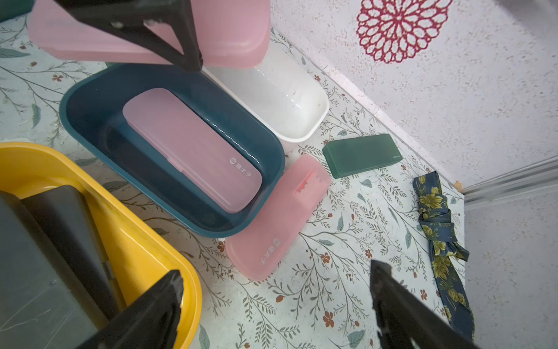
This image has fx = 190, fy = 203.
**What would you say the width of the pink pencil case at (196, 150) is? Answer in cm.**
roughly 7.8 cm

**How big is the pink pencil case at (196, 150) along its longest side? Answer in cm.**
roughly 21.9 cm

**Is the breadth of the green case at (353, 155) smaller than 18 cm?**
yes

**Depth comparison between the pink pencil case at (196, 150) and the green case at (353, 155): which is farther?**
the green case

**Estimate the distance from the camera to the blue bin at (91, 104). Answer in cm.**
roughly 23.8 cm

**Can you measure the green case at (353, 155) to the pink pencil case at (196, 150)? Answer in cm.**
roughly 30.0 cm

